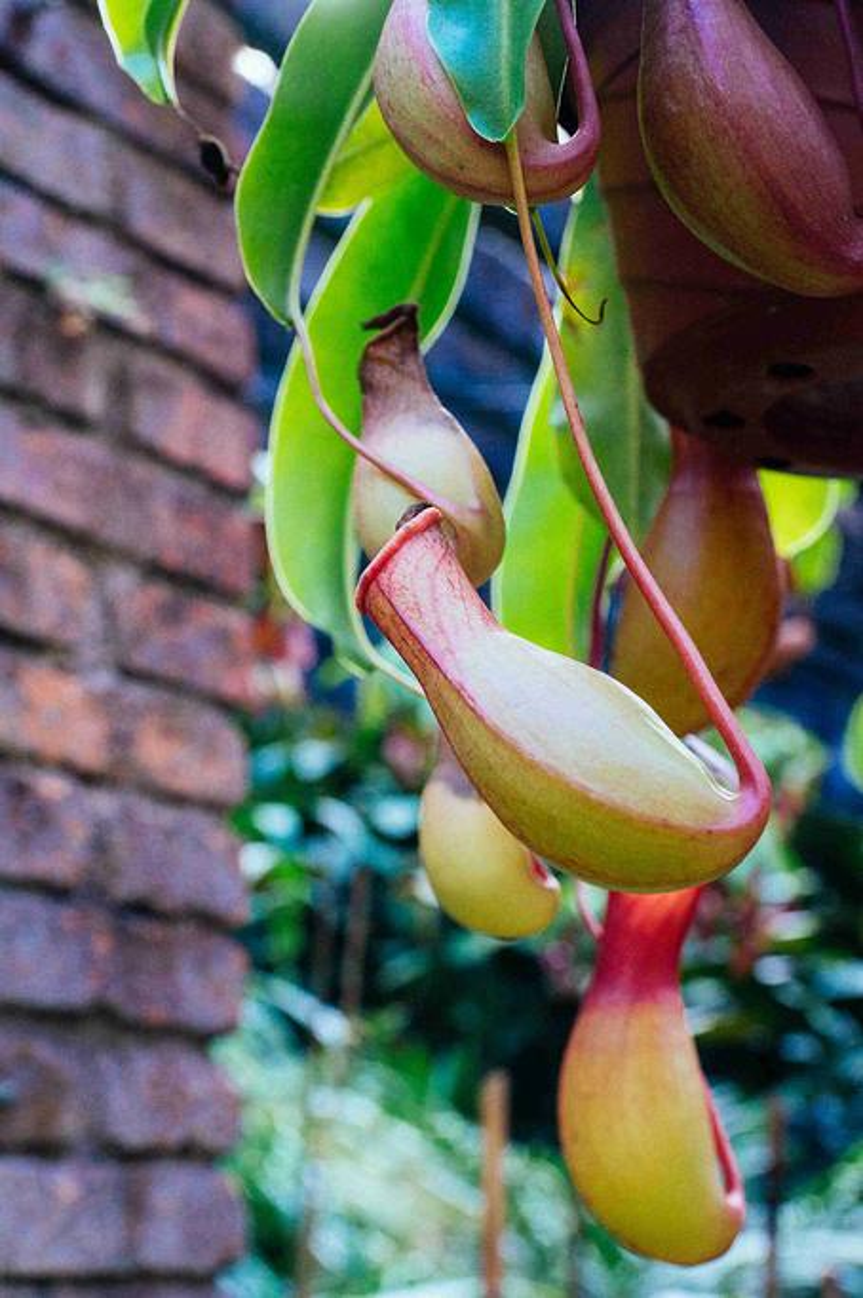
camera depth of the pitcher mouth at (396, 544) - 52.0 cm
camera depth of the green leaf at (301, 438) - 68.9 cm
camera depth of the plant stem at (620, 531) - 52.2 cm
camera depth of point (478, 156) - 54.4 cm
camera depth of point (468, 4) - 54.2 cm
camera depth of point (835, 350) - 59.3 cm
